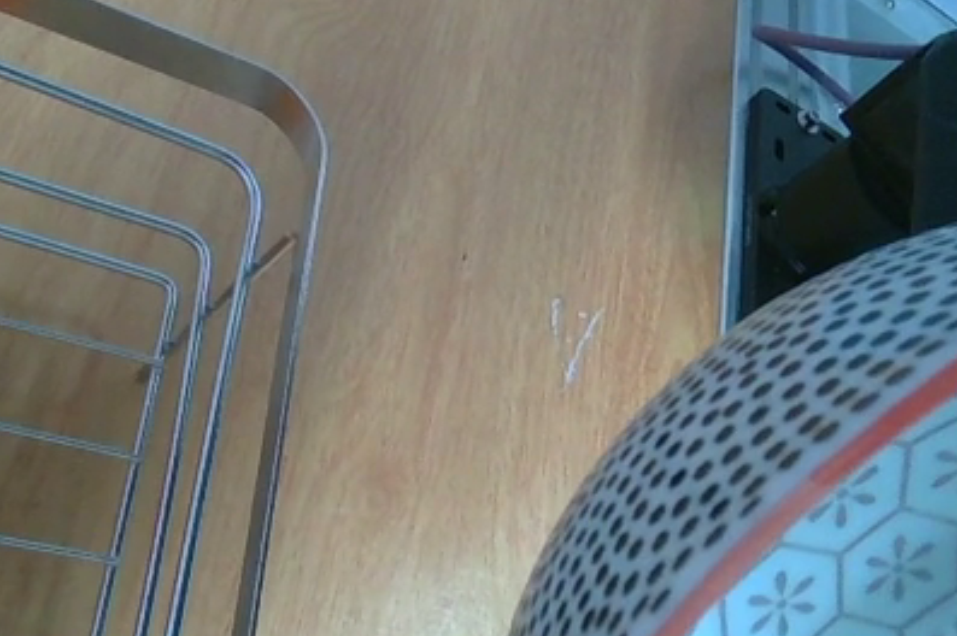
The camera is 11.5 inches above the table.
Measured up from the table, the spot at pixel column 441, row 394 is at 0.0 inches.
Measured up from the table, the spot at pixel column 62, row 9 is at 4.2 inches.
